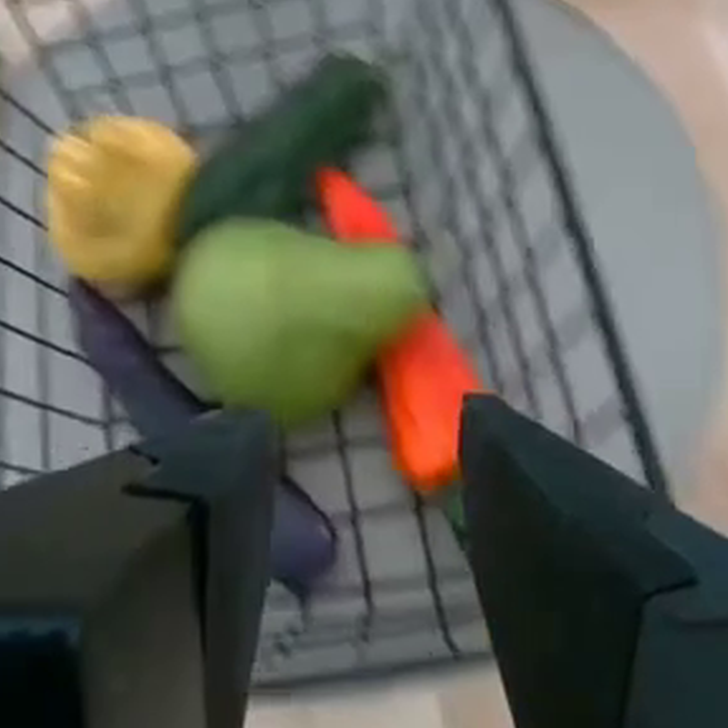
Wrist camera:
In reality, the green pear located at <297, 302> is 7.9 cm wide.
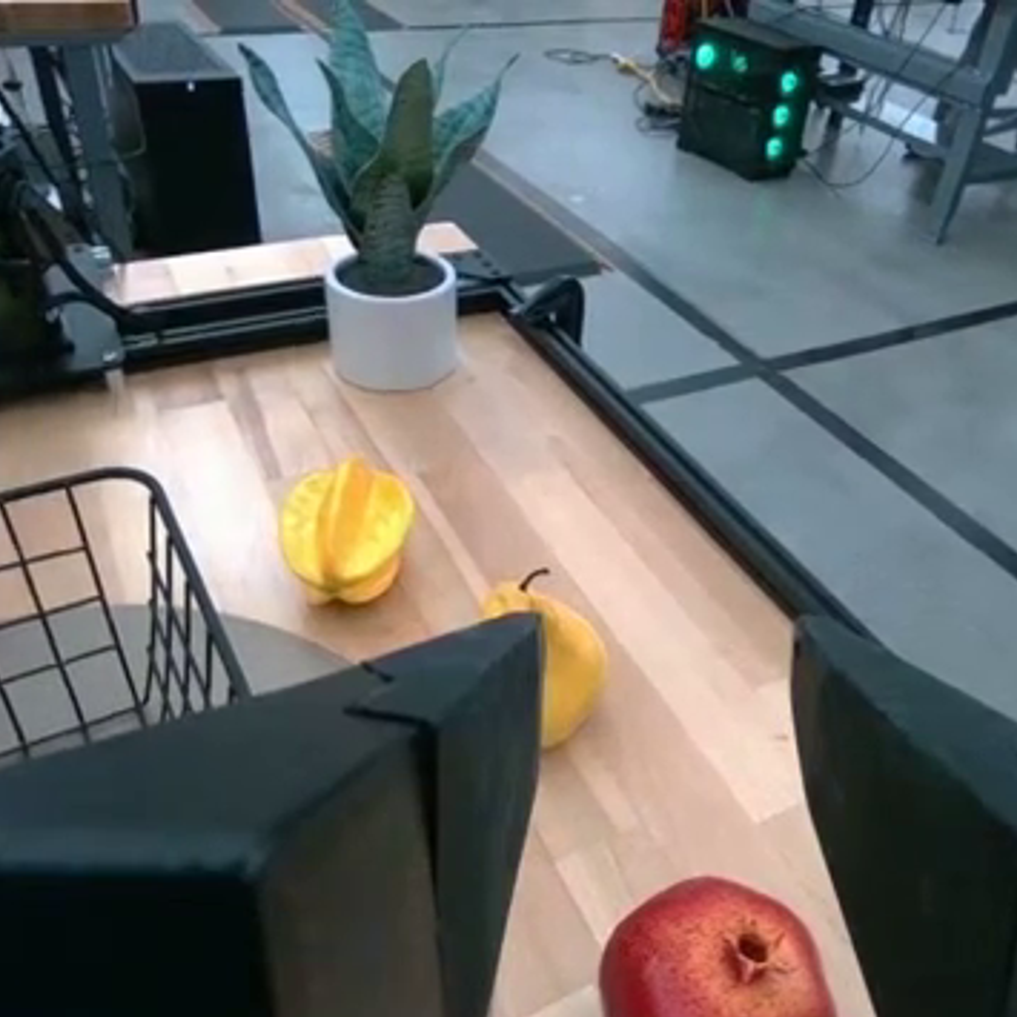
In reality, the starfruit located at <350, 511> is 7.2 cm wide.
